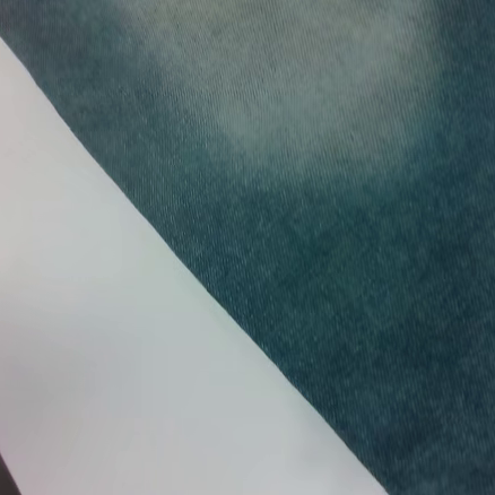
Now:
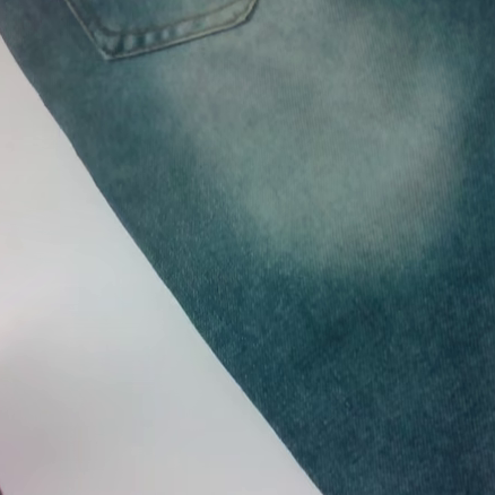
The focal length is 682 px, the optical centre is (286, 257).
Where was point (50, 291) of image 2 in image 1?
[24, 230]
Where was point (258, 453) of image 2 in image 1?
[248, 376]
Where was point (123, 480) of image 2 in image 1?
[114, 415]
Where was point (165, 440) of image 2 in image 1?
[153, 371]
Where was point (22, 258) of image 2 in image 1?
out of view
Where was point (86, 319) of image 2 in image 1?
[63, 256]
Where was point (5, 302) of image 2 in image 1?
out of view
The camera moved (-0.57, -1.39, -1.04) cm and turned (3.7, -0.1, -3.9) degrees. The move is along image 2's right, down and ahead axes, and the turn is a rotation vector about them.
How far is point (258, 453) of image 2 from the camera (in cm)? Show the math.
Match in image 1: (248, 376)
Lens distortion: small
Without the rotation = (248, 376) rotated by (-3.7, 0.1, 3.9) degrees = (239, 419)
Shift in y = 419 - 453 = -34 px
Pixels from centre = 419 - 257 = 162 px
Depth = (focal length * move down - pixels from centre * move ahead) / shift = (682 * (-1.39) - 162 * (-1.04)) / (-34) = (-947.98 - (-168.48)) / (-34) = -779.5 / (-34) = 22.9 cm
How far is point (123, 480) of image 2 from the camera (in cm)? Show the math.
Match in image 1: (114, 415)
Lens distortion: small
Without the rotation = (114, 415) rotated by (-3.7, 0.1, 3.9) degrees = (100, 450)
Shift in y = 450 - 480 = -30 px
Pixels from centre = 450 - 257 = 193 px
Depth = (focal length * move down - pixels from centre * move ahead) / shift = (682 * (-1.39) - 193 * (-1.04)) / (-30) = (-947.98 - (-200.72)) / (-30) = -747.26 / (-30) = 24.9 cm
